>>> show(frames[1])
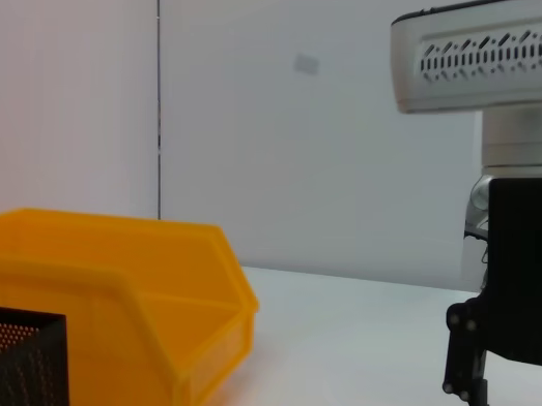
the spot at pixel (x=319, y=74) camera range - 78.3 cm
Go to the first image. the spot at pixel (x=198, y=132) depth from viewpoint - 83.4 cm
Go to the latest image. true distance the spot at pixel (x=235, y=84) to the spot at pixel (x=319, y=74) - 10.9 cm
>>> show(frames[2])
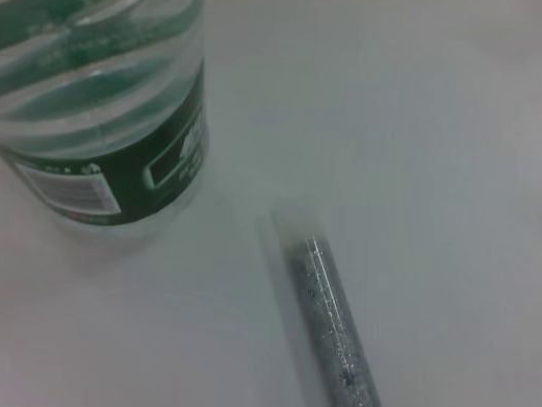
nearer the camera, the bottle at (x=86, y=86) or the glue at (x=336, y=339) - the bottle
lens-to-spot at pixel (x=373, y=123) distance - 23.3 cm
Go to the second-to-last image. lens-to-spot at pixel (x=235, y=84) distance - 81.2 cm
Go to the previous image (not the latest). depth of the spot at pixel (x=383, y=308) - 66.9 cm
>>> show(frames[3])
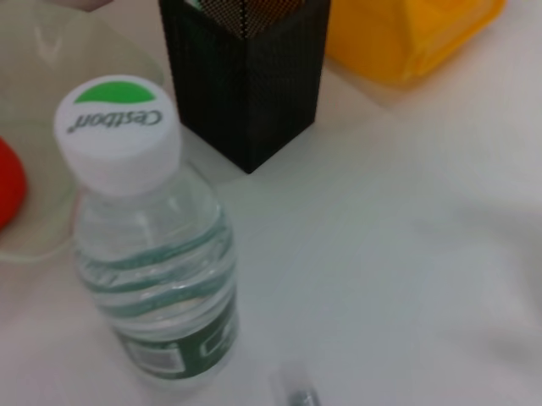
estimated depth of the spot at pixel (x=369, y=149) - 36.5 cm
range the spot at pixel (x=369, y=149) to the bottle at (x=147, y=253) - 23.2 cm
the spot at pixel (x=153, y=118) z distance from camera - 14.0 cm
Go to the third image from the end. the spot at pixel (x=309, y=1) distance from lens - 77.3 cm
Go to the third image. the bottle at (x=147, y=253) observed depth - 16.9 cm
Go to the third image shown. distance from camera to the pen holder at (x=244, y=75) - 27.8 cm
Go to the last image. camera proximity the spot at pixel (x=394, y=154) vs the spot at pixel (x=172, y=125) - the spot at pixel (x=172, y=125)
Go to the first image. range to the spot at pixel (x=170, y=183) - 85.5 cm
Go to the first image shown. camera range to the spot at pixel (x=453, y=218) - 76.6 cm
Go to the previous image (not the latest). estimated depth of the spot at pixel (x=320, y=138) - 23.0 cm
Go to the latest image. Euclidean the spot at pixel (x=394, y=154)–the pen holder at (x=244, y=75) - 13.6 cm
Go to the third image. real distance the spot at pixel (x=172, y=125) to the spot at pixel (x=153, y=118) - 0.6 cm
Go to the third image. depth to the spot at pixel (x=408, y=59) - 34.2 cm
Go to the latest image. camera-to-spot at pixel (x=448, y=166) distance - 35.8 cm
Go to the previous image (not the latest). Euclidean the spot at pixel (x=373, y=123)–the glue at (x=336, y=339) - 8.0 cm
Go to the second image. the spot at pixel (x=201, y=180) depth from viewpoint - 21.2 cm
